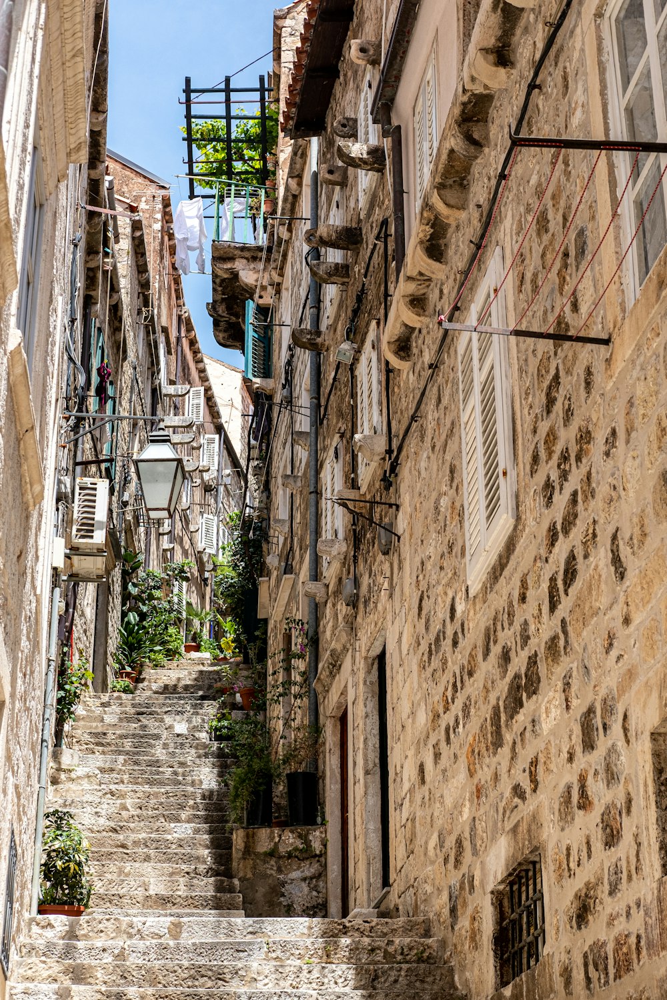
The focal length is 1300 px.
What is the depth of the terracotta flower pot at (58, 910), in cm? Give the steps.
Edge pixels: (37, 909), (84, 910)
Actual span: about 36.4 cm
Span in pixels = sqrt((84 - 37)^2 + (910 - 909)^2) = 47 px
Depth = focal length * actual span / span in pixels = 1300 * 36.4 / 47 = 1006.8 cm
